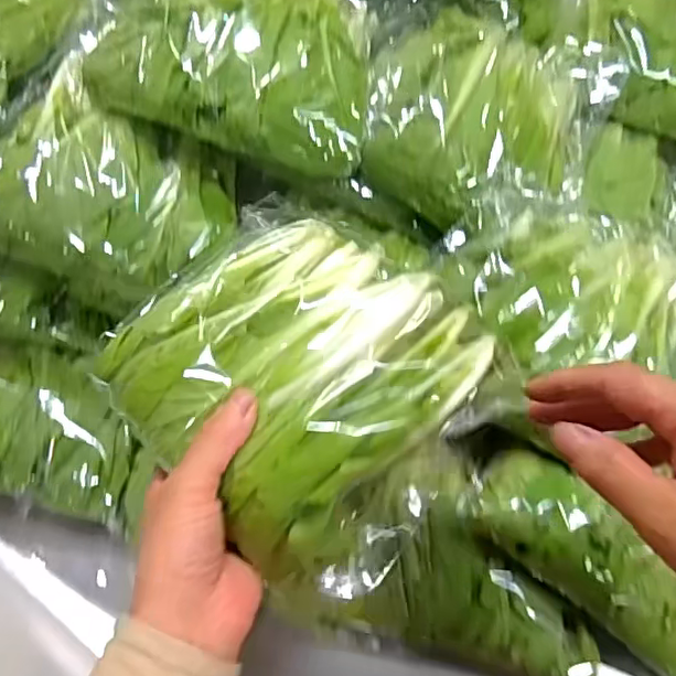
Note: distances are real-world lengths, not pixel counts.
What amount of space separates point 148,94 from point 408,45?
194 millimetres

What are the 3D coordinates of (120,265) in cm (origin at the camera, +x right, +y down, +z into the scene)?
(-15.3, -5.1, 44.7)

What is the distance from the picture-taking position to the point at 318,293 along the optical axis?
1.157ft

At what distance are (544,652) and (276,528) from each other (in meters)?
0.24

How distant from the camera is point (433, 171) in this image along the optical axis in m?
0.49

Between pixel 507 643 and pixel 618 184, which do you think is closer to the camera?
pixel 507 643

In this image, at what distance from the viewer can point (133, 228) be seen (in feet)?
1.47

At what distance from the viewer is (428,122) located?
0.48 metres

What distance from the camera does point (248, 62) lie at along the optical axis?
0.44 m

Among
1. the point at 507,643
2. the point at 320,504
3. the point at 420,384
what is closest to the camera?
the point at 320,504

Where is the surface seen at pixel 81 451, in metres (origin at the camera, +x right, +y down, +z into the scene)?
(-0.201, 0.089, 0.489)

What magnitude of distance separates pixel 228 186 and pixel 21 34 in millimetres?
180

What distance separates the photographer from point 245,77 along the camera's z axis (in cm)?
44.0

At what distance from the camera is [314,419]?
316 millimetres

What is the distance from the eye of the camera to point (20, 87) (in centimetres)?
47.4

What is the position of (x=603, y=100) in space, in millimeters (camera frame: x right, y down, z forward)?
(231, -207, 595)

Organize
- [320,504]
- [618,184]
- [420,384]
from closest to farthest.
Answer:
1. [320,504]
2. [420,384]
3. [618,184]

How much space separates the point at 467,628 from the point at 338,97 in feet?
1.22

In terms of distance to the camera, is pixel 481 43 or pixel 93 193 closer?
pixel 93 193

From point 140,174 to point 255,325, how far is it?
191 millimetres

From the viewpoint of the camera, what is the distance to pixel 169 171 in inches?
18.55

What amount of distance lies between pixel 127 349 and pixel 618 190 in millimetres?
431

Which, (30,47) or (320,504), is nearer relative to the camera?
(320,504)
